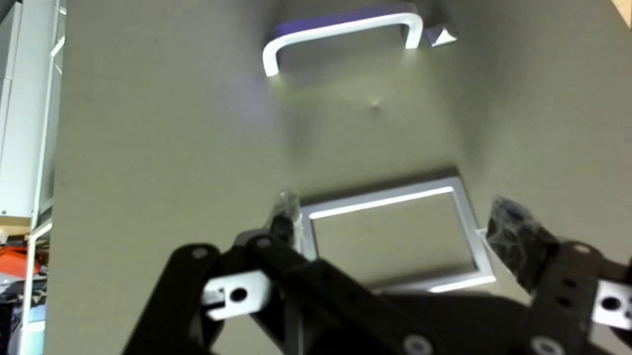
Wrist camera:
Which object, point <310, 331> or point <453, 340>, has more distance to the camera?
Point <310, 331>.

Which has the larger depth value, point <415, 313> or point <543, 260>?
Point <543, 260>.

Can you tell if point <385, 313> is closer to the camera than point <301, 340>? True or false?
True.

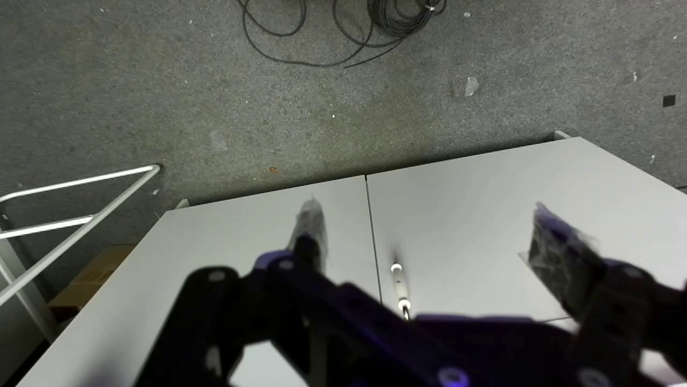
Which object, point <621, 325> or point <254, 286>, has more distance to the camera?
Point <254, 286>.

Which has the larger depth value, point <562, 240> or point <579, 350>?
Point <562, 240>.

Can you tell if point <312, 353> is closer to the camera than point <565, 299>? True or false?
True.

